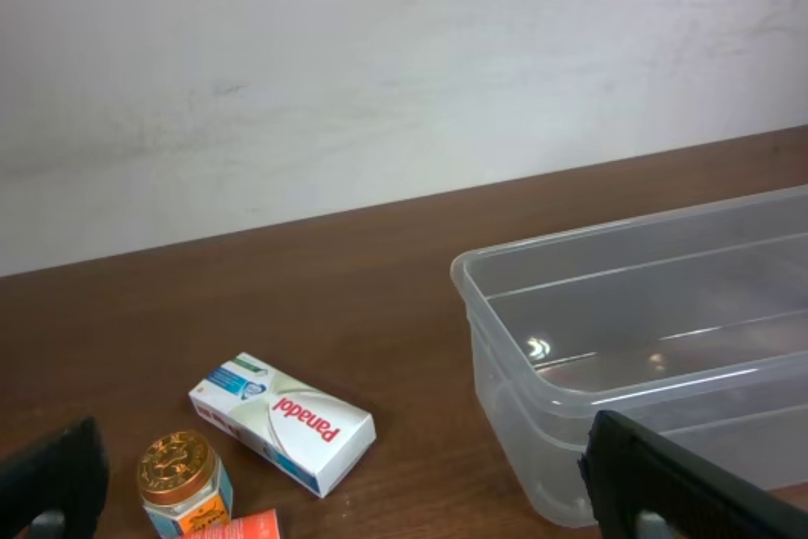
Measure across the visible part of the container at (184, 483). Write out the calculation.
Physical size ≈ 4.1 cm
Edge pixels: (141, 494), (224, 471)
Size in pixels = √((224 - 141)² + (494 - 471)²) = 86 px
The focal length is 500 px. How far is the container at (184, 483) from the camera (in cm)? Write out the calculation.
Distance from the camera = focal length · physical size / size in pixels = 500 · 4.1 / 86 = 23.8 cm
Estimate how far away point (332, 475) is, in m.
0.28
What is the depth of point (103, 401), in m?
0.38
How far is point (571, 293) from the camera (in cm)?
32.9
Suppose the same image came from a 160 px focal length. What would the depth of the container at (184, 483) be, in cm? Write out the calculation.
Distance from the camera = focal length · physical size / size in pixels = 160 · 4.1 / 86 = 7.6 cm
